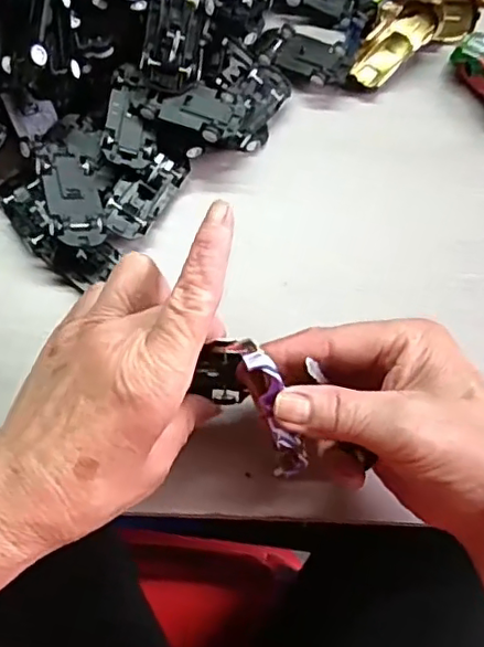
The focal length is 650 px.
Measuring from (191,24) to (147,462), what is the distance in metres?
0.25

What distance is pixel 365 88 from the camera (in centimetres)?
42.5

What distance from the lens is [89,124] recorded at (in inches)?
15.01

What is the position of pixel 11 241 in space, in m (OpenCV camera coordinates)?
(-0.131, -0.047, 0.364)

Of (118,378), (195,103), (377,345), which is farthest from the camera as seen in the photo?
(195,103)

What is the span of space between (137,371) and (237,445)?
111 mm

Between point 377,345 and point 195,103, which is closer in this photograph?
point 377,345

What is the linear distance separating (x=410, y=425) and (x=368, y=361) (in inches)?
1.51

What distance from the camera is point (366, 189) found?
402 millimetres

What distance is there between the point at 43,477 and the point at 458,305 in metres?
0.26

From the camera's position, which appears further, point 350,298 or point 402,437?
point 350,298

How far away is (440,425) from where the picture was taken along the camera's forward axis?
25.9 cm

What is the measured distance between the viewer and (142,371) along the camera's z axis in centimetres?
24.8

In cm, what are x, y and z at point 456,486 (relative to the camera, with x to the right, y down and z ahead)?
(8.4, 6.4, 26.0)

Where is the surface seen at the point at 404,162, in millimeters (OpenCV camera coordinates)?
(98, -97, 407)

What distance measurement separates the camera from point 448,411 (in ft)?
0.86

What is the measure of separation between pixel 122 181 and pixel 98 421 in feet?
0.58

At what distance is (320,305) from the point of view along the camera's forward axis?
1.230ft

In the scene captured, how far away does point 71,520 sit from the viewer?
9.74 inches

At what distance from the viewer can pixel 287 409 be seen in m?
0.27

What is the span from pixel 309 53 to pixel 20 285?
0.754 ft

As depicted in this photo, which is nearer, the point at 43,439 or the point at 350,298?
the point at 43,439

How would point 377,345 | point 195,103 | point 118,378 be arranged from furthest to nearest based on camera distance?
point 195,103
point 377,345
point 118,378
